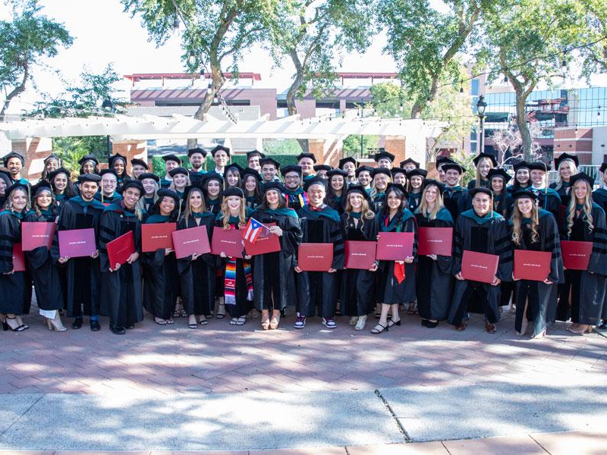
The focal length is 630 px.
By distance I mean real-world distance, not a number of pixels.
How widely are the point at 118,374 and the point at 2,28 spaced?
25.0 meters

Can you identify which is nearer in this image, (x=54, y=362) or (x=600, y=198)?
(x=54, y=362)

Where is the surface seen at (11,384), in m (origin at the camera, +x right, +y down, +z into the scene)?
(-2.64, 1.43, 5.62)

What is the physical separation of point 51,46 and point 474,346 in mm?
25515

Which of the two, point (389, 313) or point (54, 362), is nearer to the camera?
point (54, 362)

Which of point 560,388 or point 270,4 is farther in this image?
point 270,4

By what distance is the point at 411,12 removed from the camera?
24207 millimetres

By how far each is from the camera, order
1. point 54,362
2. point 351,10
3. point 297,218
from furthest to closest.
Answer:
point 351,10
point 297,218
point 54,362

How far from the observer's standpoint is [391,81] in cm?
5162

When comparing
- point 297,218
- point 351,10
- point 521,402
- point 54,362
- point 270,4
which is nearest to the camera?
point 521,402

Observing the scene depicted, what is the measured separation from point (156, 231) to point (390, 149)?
1904 centimetres

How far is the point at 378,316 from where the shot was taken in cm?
806

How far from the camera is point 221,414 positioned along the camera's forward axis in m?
4.93

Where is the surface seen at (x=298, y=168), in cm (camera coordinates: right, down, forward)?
(-7, -80, 862)

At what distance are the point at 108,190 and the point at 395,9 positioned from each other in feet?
63.0

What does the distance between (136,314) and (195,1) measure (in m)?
17.3

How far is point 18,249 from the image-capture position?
23.9 ft

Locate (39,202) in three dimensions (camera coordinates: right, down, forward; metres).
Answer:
(-3.10, -0.30, 7.31)

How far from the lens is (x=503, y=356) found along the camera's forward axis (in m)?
6.58

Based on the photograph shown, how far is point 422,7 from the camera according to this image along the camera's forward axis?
24083 millimetres

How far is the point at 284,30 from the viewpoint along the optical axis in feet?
76.5

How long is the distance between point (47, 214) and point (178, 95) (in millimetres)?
73559

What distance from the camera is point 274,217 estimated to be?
24.8 feet
